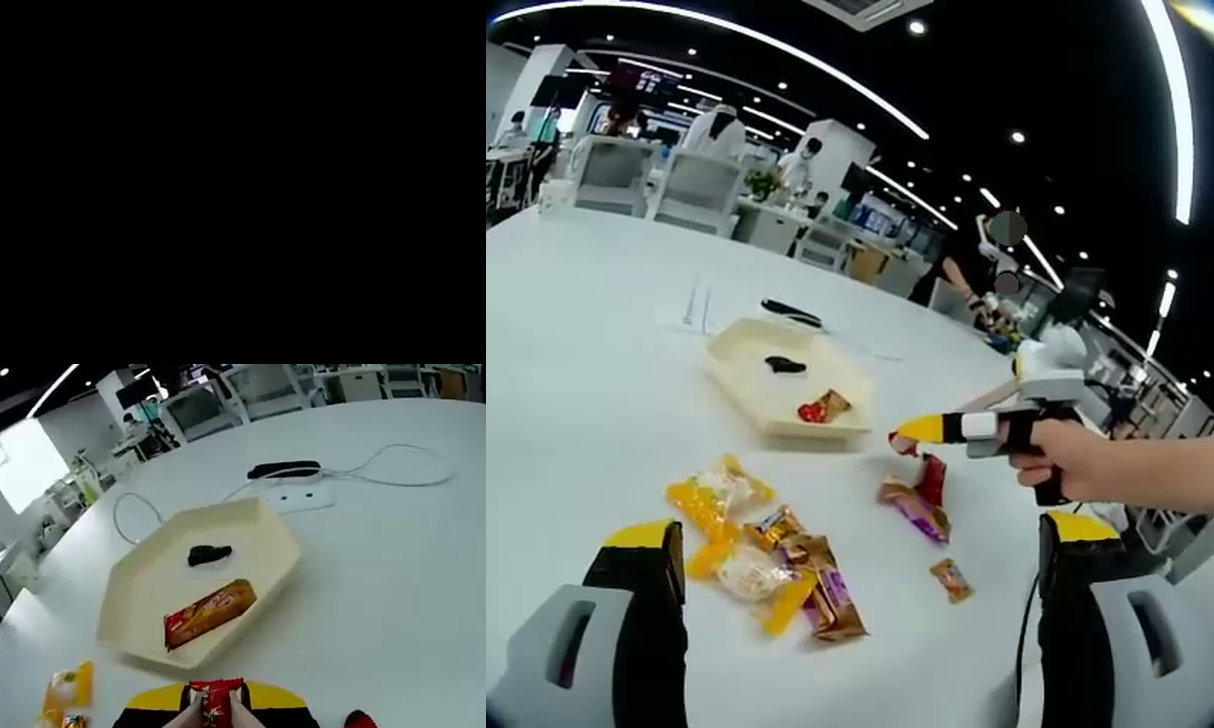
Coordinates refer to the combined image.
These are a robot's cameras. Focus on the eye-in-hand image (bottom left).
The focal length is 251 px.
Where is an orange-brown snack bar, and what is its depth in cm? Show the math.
Position in the image: (211, 610)
Edge pixels: (164, 636), (253, 589)
Size in the image = sqrt((253 - 164)**2 + (636 - 589)**2) = 101 px
Physical size ~ 8.2 cm
Distance = focal length * physical size / size in the image = 251 * 8.2 / 101 = 20.4 cm
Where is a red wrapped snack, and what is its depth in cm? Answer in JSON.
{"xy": [217, 697], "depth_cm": 9.9}
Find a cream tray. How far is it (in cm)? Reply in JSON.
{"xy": [271, 529], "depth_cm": 23.3}
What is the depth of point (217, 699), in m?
0.098
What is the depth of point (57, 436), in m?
3.983
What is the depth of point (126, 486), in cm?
74.7
